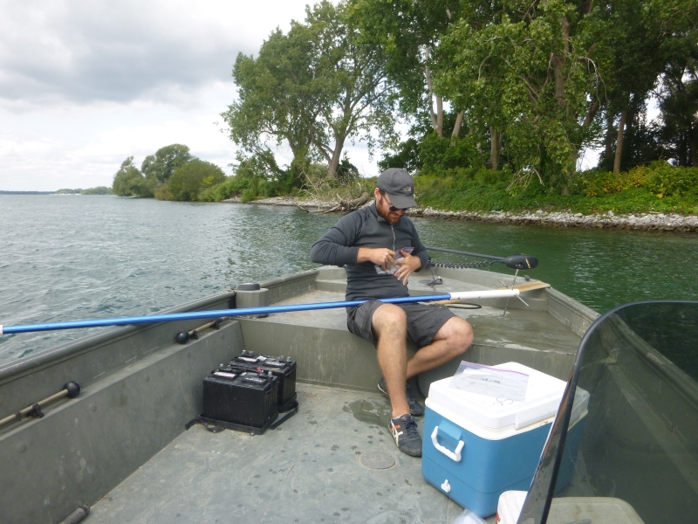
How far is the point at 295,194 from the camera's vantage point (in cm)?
4375

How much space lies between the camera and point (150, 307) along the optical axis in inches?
379

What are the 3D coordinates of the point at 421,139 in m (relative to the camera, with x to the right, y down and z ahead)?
(5.27, -8.87, 36.69)

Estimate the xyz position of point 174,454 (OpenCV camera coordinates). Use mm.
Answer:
(-838, 922, 2430)

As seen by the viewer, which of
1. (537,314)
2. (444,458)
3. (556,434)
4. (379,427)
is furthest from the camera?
(537,314)

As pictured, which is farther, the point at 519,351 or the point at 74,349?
the point at 519,351

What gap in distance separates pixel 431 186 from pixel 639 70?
11.3 m

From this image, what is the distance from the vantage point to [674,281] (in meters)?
11.2

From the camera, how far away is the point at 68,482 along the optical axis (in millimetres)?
1933

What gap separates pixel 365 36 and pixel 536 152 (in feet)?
37.1

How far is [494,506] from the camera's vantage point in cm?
202

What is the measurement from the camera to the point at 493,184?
2648 cm

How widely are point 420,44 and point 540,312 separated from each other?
2672 centimetres

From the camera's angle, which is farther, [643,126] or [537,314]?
[643,126]

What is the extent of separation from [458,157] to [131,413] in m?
29.6

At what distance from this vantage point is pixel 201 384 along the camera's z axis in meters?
2.81

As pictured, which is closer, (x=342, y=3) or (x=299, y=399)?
(x=299, y=399)

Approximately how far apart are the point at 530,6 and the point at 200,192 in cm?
5374

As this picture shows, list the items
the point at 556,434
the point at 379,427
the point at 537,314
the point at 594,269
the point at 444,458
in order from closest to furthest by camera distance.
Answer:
the point at 556,434 → the point at 444,458 → the point at 379,427 → the point at 537,314 → the point at 594,269

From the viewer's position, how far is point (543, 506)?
1004 mm

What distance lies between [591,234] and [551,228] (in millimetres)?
2180

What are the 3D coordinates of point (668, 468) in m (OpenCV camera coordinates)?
(0.55, 0.35, 0.87)

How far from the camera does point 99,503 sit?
6.73ft
